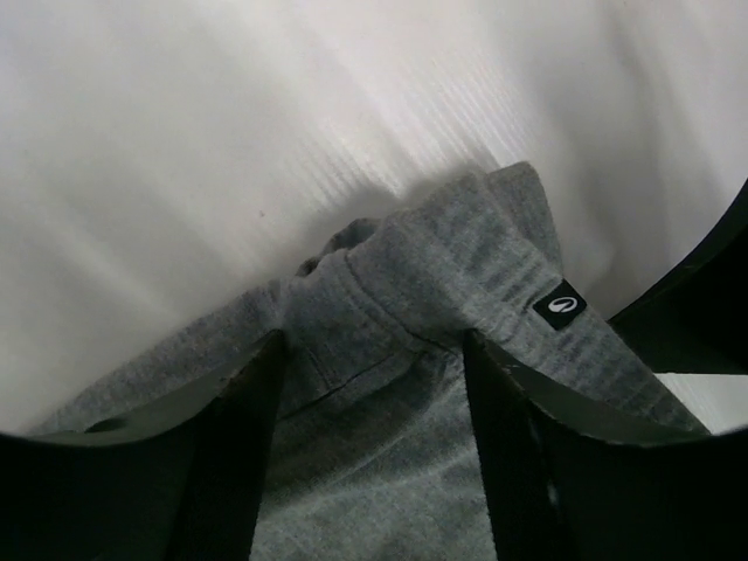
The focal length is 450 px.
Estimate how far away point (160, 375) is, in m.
0.148
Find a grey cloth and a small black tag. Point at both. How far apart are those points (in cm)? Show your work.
Grey cloth: at (375, 476), depth ≈ 17.1 cm
Small black tag: at (562, 304), depth ≈ 16.6 cm
Gap across the image ≈ 9.5 cm
Depth gap = 17.1 - 16.6 = 0.5 cm
Straight-line distance = √(gap across the image² + depth gap²) = √(9.5² + 0.5²) = 9.5 cm
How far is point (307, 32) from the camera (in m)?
0.153
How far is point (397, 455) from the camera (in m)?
0.172
